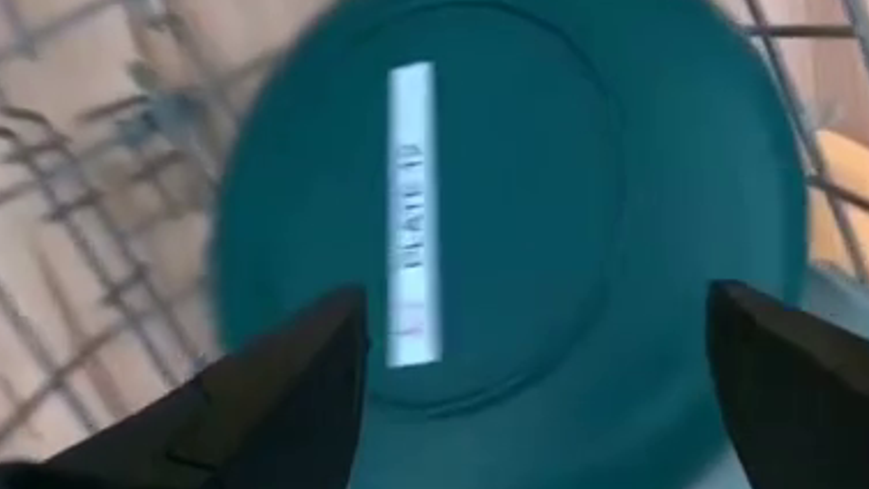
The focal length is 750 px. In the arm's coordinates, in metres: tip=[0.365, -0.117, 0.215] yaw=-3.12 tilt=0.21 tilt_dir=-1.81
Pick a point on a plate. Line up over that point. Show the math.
Plate: pixel (508, 271)
Spot straight below the gripper: (487, 198)
Offset right in the picture ≈ 0.005 m
Offset up in the picture ≈ -0.018 m
Picture right, in the arm's axes = (cos(yaw), sin(yaw)) = (cos(-3.12), sin(-3.12)) = (-1.000, -0.022)
Picture up, in the arm's axes = (-sin(yaw), cos(yaw)) = (0.022, -1.000)
Move = offset right × picture right + offset up × picture up = 0.005 × (-1.000, -0.022) + (-0.018) × (0.022, -1.000) = (-0.005, 0.018) m
Target = tip + move = (0.365, -0.117) + (-0.005, 0.018) = (0.360, -0.099) m
Length of the move = √((-0.005)² + 0.018²) = 0.019 m
Lined up before the move (within 0.02 m)? 0.019 < 0.02, so yes
